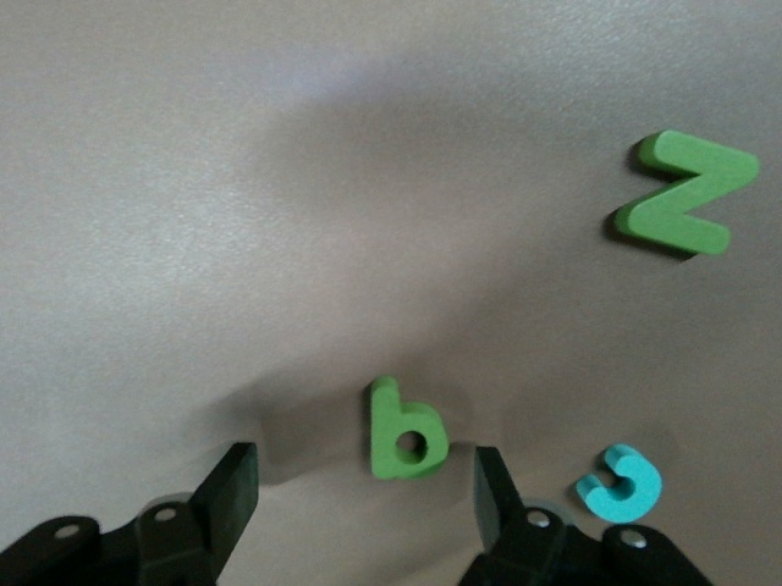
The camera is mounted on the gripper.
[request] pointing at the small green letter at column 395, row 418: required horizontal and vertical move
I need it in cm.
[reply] right 1.0, then up 2.7
